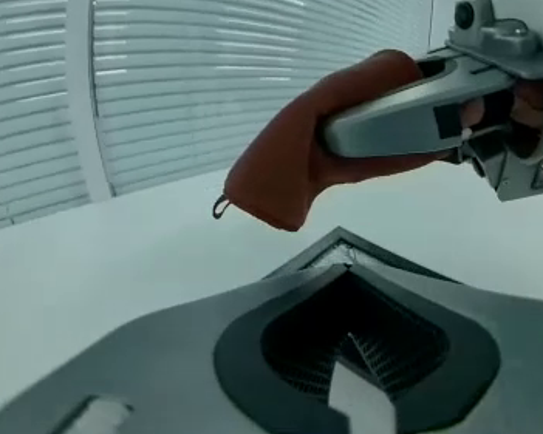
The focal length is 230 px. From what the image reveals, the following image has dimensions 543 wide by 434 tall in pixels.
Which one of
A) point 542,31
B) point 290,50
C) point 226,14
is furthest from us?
point 290,50

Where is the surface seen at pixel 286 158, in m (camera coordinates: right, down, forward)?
(0.008, -0.032, 0.127)

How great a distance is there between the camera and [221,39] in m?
0.37

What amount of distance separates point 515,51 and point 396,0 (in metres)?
0.78

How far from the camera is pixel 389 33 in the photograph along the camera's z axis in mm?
522

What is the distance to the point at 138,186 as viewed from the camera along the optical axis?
17.95 inches

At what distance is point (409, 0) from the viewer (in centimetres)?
48.1

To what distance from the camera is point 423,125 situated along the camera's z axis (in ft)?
0.29

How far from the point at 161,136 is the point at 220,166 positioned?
13.1 cm

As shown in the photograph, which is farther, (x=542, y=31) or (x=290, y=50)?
(x=290, y=50)

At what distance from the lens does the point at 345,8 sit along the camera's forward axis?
1.376 ft

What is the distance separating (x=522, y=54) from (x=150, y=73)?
481mm

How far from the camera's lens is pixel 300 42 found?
0.43 m

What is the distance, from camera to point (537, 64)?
43 mm

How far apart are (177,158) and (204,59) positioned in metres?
0.19

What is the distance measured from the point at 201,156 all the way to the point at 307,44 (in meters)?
0.34

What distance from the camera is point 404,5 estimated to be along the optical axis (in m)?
0.48

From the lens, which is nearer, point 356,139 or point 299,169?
point 356,139

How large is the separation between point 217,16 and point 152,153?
0.28m

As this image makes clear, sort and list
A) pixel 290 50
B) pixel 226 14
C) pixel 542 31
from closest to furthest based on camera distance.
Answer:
pixel 542 31, pixel 226 14, pixel 290 50

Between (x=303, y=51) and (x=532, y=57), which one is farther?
(x=303, y=51)

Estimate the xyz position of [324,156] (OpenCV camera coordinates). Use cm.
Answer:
(2.9, -3.4, 12.7)

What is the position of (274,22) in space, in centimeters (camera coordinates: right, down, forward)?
(-2.2, -38.8, 38.2)
